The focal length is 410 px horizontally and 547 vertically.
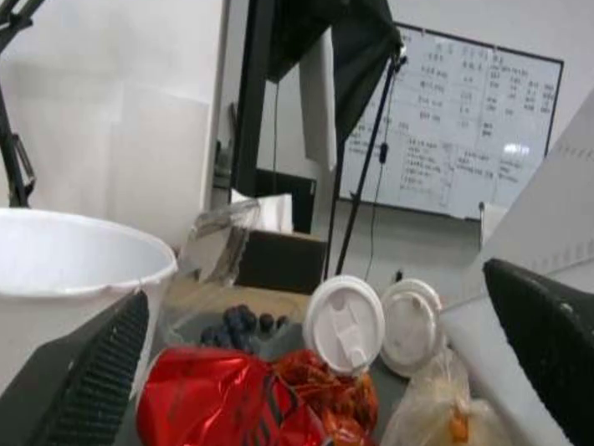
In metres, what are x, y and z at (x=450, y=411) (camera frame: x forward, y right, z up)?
(0.270, 0.102, -0.094)

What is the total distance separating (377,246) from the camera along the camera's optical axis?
3016 millimetres

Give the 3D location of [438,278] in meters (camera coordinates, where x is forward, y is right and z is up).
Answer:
(3.134, 1.074, -0.321)

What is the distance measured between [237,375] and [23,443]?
219 mm

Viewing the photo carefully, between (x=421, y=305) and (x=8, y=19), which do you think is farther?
(x=8, y=19)

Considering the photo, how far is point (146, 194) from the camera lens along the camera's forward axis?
2.356ft

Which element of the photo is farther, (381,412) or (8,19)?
(8,19)

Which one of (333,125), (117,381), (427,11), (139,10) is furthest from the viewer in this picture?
(427,11)

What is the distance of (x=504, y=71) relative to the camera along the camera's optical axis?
2736mm

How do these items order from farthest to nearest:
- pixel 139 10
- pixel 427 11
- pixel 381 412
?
pixel 427 11
pixel 139 10
pixel 381 412

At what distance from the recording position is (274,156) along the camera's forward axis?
266.4 cm

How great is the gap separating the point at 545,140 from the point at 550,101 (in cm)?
19.6

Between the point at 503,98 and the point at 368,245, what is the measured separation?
1138 millimetres

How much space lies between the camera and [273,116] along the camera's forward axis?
8.664 ft

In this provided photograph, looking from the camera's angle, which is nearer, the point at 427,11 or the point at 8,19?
the point at 8,19

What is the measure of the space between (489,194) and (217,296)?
2.713m

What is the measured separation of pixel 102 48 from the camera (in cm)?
70.6

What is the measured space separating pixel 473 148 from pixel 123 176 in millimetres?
2545

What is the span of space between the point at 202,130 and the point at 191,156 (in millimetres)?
39

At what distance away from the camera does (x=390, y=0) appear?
2598 mm

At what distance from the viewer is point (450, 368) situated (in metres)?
0.289

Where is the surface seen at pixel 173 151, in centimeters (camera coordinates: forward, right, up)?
(70.5, -21.5, 9.2)

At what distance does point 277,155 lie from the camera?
270.6 cm
